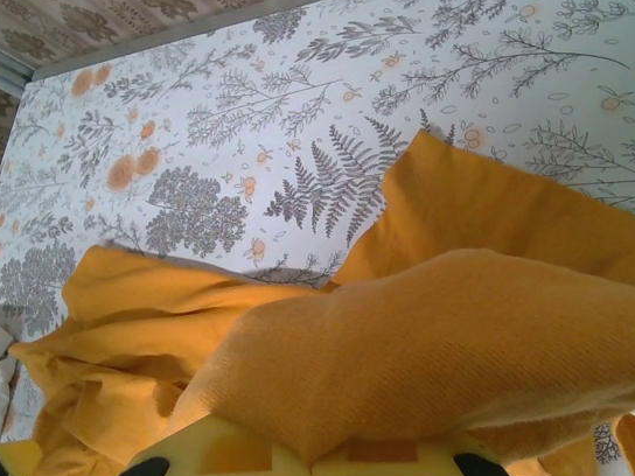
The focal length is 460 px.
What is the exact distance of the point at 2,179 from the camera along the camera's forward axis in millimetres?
606

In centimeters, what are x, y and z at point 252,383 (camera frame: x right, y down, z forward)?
(-1.1, 2.5, 7.7)

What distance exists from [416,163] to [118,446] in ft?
1.043

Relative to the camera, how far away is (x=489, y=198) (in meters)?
0.279

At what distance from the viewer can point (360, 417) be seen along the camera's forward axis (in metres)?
0.069

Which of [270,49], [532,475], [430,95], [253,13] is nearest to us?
[532,475]

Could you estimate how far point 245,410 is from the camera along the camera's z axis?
2.93 inches

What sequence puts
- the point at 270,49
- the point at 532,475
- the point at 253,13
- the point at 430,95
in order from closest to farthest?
1. the point at 532,475
2. the point at 430,95
3. the point at 270,49
4. the point at 253,13

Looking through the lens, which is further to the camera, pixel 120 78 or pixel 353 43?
pixel 120 78

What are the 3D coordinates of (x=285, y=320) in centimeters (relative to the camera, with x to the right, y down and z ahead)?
(-0.6, 1.6, 8.6)

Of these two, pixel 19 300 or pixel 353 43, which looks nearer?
pixel 353 43

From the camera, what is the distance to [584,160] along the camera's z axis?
0.268m

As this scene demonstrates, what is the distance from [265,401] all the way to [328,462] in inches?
0.62

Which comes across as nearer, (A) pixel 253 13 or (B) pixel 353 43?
(B) pixel 353 43

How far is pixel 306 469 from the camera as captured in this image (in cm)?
6.1

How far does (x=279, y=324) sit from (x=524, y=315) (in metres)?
0.042

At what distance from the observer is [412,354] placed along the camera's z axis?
0.072m

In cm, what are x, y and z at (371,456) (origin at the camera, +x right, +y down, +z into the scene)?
(0.8, 3.4, 7.2)

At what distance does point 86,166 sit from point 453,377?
0.539 metres

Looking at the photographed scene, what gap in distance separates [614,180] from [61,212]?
0.530 metres

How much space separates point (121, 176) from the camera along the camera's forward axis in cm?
47.7

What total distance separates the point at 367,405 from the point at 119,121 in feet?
1.699

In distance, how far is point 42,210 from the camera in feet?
1.762
